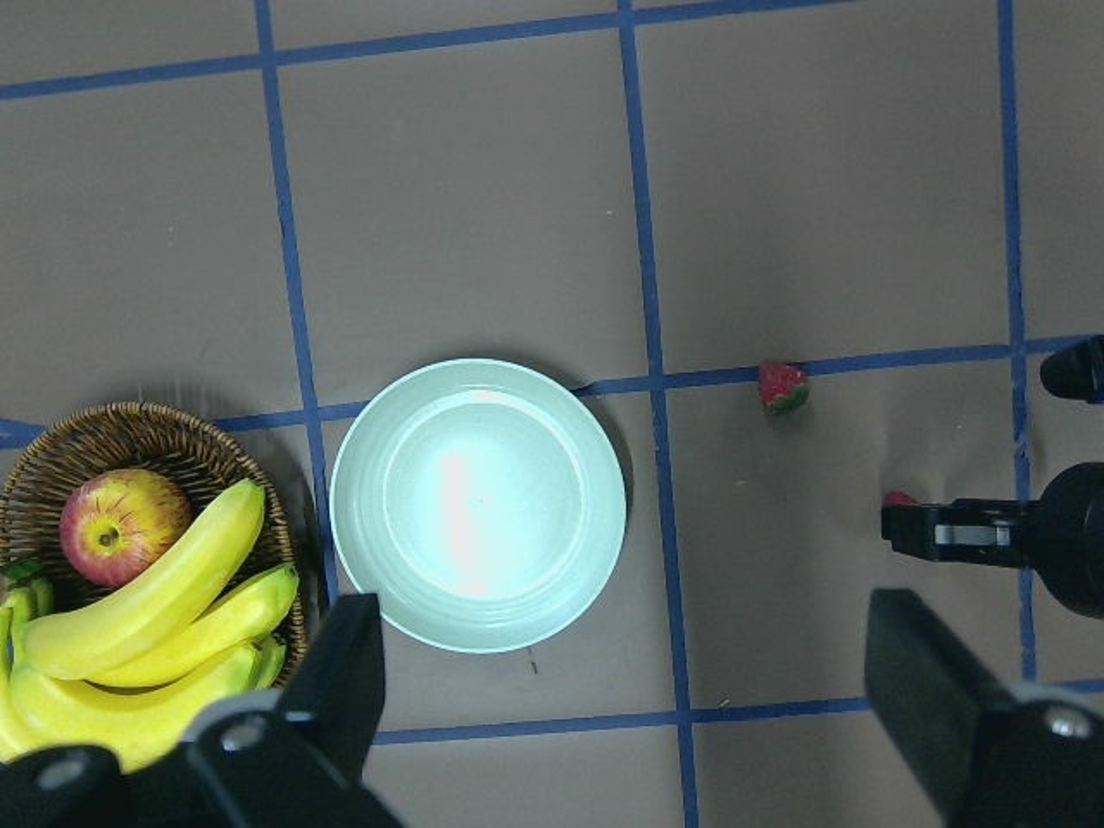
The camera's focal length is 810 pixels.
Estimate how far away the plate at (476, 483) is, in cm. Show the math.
Physical size ≈ 19.6 cm
Opposite edges: (330, 505), (625, 505)
Size in pixels = 625 − 330 = 295 px
Depth = focal length × physical size / size in pixels = 810 × 19.6 / 295 = 53.8 cm
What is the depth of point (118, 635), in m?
0.476
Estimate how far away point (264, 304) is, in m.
0.547
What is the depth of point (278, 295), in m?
0.546
